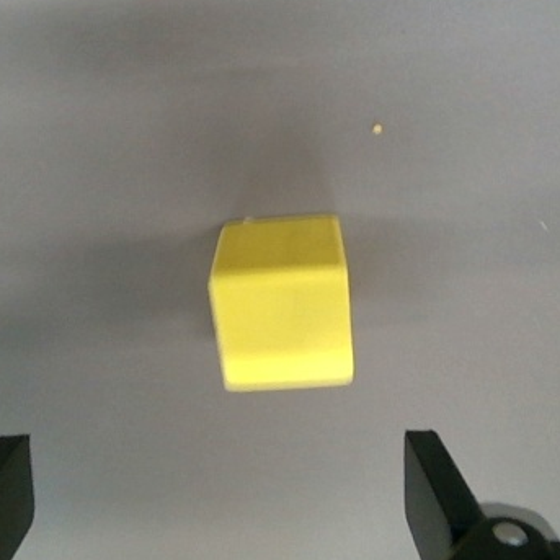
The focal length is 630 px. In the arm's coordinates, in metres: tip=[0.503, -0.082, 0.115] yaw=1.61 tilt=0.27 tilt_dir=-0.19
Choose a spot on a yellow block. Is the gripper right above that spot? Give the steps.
Yellow block: at (280, 299)
Going straight down, the gripper lands at: (240, 307)
Offset right in the image ≈ 0.014 m
Offset up in the image ≈ 0.004 m
Image right, in the arm's axes = (cos(yaw), sin(yaw)) = (cos(1.61), sin(1.61)) = (-0.039, 0.999)
Image up, in the arm's axes = (-sin(yaw), cos(yaw)) = (-0.999, -0.039)
Move = offset right × image right + offset up × image up = 0.014 × (-0.039, 0.999) + 0.004 × (-0.999, -0.039) = (-0.005, 0.014) m
Target = tip + move = (0.503, -0.082) + (-0.005, 0.014) = (0.498, -0.068) m
Distance to move = √((-0.005)² + 0.014²) = 0.015 m
Lined up (within 0.02 m)? 0.015 < 0.02, so yes
